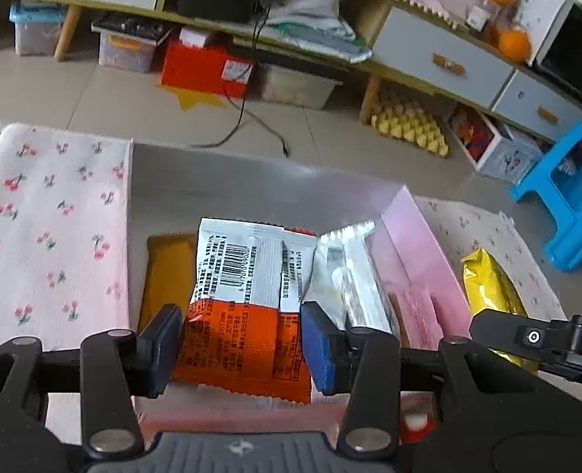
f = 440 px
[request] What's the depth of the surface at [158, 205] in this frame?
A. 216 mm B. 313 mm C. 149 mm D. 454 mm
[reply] B
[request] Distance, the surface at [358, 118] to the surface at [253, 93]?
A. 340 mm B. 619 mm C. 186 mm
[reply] A
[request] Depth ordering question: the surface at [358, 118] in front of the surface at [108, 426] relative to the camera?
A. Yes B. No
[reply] B
